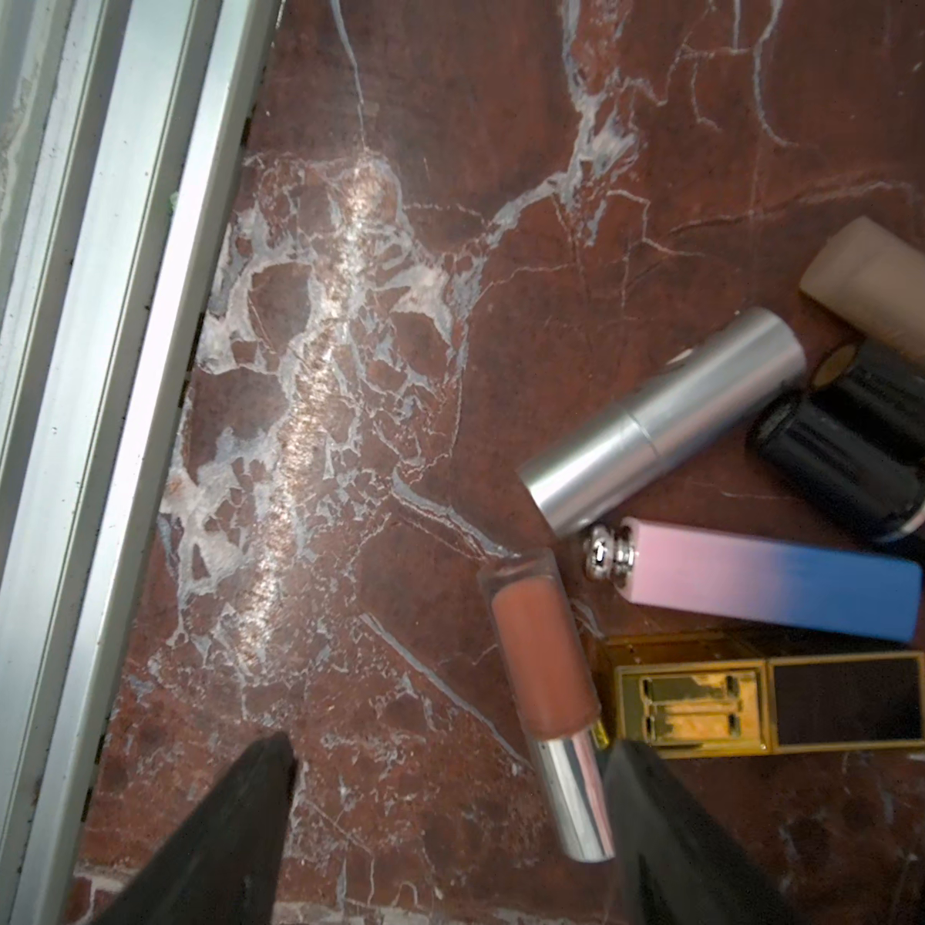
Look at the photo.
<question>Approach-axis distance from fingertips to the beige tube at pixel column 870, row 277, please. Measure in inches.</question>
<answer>~3.0 in</answer>
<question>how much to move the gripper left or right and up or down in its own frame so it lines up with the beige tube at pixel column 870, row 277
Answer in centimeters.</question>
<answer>10.7 cm right, then 6.8 cm up</answer>
